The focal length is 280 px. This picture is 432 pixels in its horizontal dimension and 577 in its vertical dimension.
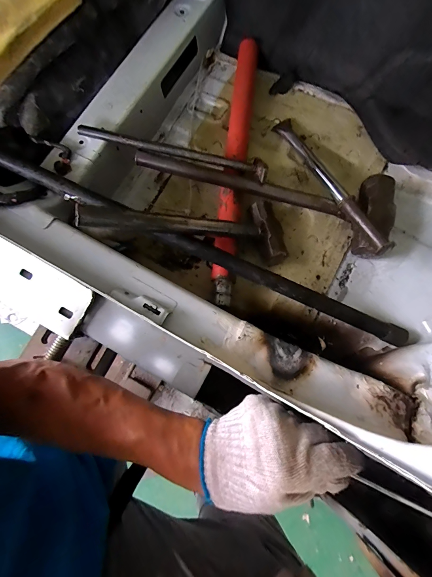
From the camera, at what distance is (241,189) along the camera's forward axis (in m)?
0.47

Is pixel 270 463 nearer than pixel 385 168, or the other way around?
pixel 270 463

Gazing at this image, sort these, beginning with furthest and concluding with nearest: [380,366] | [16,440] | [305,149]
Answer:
[305,149] > [380,366] > [16,440]

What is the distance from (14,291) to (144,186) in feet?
1.89

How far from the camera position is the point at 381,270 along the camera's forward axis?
1.556 feet

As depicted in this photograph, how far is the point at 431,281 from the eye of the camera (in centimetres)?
44.4

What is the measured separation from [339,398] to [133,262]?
0.32 m

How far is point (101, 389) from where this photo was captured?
11.32 inches

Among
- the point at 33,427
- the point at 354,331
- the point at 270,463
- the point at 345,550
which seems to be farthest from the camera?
the point at 345,550

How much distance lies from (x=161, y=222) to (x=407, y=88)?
1.594 ft

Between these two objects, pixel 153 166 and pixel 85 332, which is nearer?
pixel 85 332

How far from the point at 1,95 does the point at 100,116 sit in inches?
5.84

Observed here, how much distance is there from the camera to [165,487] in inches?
45.65

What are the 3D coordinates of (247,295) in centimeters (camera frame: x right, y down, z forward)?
(5.3, 1.2, 46.9)

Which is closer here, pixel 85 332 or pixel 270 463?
pixel 270 463

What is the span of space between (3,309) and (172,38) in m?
0.88

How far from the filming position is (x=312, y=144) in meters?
0.54

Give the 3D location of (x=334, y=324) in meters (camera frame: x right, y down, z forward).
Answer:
(0.195, 0.059, 0.456)

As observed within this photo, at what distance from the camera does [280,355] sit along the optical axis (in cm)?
35.8

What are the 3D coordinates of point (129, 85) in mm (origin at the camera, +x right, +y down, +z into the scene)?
(-159, -373, 510)

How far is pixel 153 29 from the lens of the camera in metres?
0.53

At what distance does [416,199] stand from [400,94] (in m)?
0.18

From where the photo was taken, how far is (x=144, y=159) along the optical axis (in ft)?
1.50
